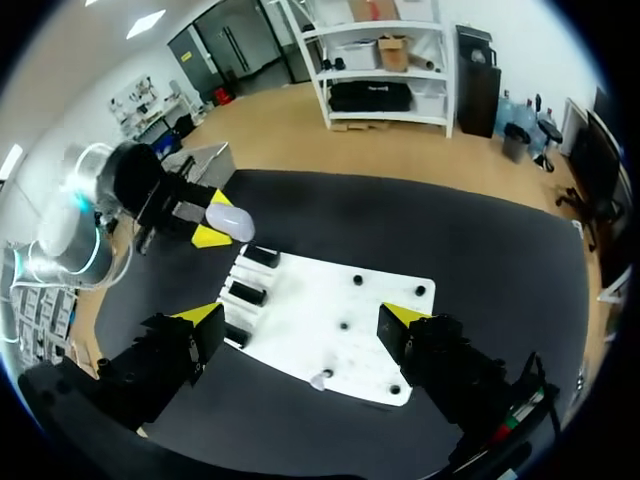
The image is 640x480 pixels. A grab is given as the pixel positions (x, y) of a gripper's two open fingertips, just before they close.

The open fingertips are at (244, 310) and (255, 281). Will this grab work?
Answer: Yes

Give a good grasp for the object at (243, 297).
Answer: [[248, 310], [259, 283]]

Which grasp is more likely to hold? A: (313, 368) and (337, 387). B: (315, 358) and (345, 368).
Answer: A

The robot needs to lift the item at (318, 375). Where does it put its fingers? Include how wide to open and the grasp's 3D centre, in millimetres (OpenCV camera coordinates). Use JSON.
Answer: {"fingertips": [[309, 371], [339, 382]], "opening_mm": 37, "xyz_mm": [18, 163, 199]}

